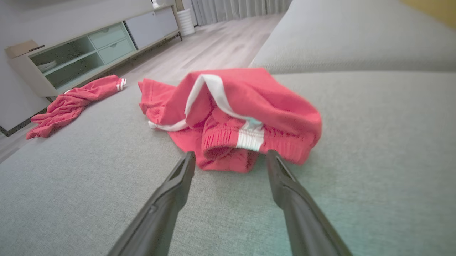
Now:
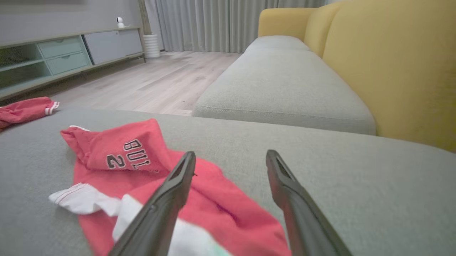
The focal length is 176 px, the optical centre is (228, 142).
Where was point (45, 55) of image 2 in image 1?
[97, 46]
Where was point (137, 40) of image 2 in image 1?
[172, 17]
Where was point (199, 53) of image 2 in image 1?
[233, 21]
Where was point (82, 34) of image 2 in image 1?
[123, 20]
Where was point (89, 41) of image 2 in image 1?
[130, 26]
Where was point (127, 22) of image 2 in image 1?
[160, 1]
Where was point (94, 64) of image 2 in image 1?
[138, 49]
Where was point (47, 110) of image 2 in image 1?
[118, 86]
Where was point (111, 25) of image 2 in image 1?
[147, 7]
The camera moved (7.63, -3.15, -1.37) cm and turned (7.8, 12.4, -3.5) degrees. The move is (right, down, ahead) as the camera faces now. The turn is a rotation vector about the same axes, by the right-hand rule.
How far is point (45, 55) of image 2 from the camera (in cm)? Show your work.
Match in image 1: (97, 46)
Lens distortion: too large to triangulate
Depth by eye ≈ 150.6 cm
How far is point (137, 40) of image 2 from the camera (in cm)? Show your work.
Match in image 1: (172, 17)
Lens distortion: small
With the camera's turn undone = (172, 17) rotated by (-7.8, -12.4, 3.5) degrees = (141, 37)
Shift in x = 141 - 137 = 4 px, too small to triangulate
Depth by eye ≈ 252.2 cm
